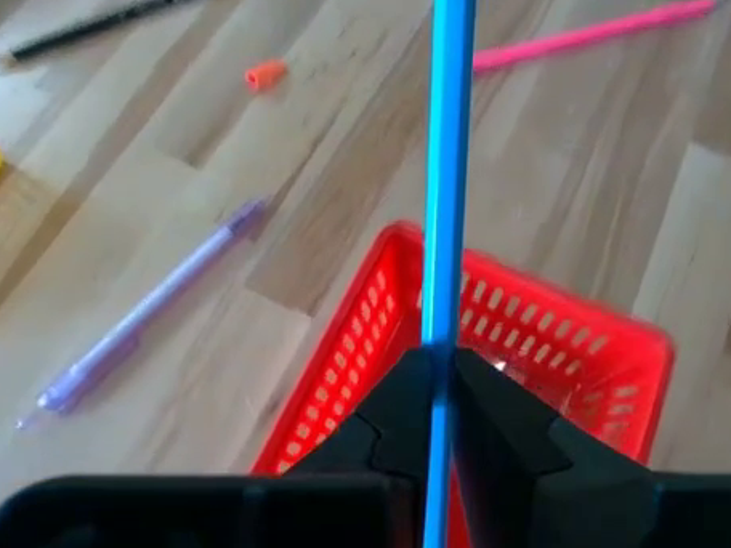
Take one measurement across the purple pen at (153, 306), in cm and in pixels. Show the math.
Real size ≈ 13.4 cm
Edges: (46, 411), (263, 200)
Size in pixels = √((263 − 46)² + (411 − 200)²) = 303 px
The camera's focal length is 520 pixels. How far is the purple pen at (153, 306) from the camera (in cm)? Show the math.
Depth = focal length × real size ÷ size in pixels = 520 × 13.4 ÷ 303 = 23.0 cm
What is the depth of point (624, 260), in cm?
25.1
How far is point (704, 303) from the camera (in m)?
0.243
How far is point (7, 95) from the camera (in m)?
0.281
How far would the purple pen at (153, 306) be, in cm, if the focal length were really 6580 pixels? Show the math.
Depth = focal length × real size ÷ size in pixels = 6580 × 13.4 ÷ 303 = 291.0 cm
